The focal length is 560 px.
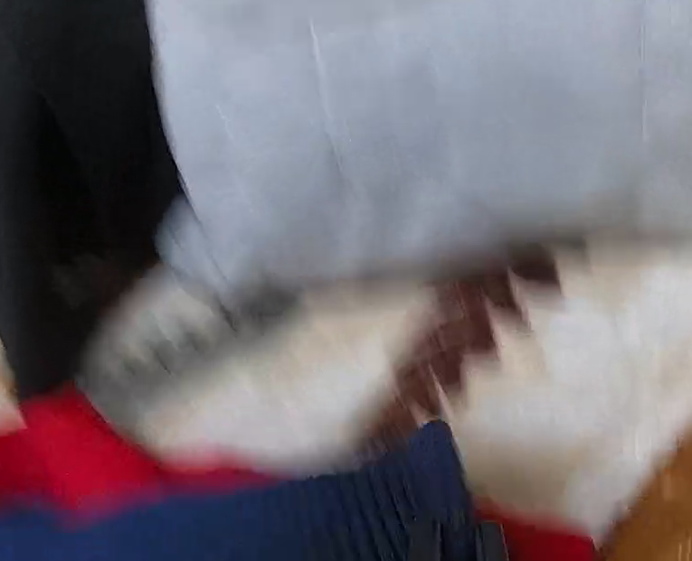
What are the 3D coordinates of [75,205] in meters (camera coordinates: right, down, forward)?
(-0.126, -0.039, 0.237)

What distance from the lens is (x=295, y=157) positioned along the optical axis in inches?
7.23

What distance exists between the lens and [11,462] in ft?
0.634

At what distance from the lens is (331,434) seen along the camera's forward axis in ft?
0.585

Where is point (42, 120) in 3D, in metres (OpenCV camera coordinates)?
(-0.137, -0.076, 0.216)

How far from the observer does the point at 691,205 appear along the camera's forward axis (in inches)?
6.14

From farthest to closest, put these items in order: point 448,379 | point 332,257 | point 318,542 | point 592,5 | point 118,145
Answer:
point 118,145, point 332,257, point 448,379, point 592,5, point 318,542

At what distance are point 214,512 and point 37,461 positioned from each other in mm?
105

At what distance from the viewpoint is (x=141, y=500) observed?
151 mm

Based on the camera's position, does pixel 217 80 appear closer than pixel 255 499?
No

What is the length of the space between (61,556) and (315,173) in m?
0.149

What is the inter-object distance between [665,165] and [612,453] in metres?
0.091

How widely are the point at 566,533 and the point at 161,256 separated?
24.4 centimetres

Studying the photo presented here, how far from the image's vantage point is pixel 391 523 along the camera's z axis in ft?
0.386

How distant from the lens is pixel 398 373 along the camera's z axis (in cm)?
18.6

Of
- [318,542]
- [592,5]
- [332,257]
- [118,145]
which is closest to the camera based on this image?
[318,542]

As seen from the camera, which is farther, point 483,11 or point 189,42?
point 189,42

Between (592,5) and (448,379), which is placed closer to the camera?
(592,5)

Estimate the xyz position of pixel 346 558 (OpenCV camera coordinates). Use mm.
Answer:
(-1, 62, 114)

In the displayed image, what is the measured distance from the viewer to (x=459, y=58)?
0.157m

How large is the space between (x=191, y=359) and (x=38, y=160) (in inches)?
4.58

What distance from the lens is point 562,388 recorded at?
0.155 m

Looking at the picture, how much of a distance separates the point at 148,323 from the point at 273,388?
0.373 feet
